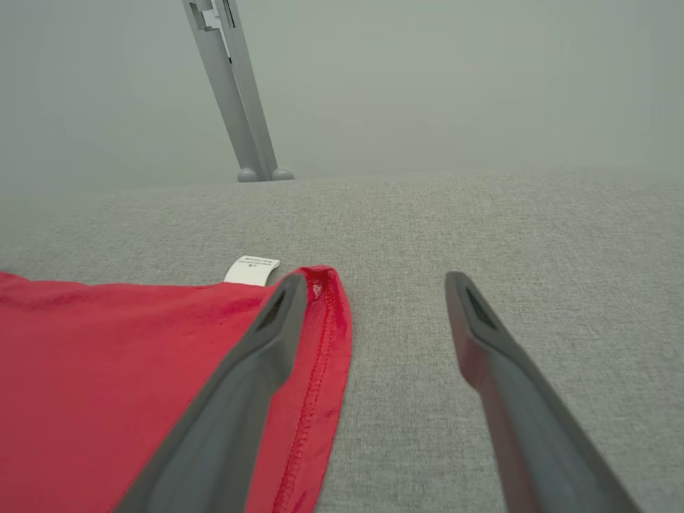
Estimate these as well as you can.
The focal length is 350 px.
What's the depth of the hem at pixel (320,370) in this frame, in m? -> 0.171
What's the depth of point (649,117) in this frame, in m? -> 0.517
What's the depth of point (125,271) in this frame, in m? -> 0.253
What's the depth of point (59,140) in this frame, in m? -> 0.674
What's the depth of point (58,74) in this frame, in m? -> 0.592
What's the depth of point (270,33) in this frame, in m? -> 0.511
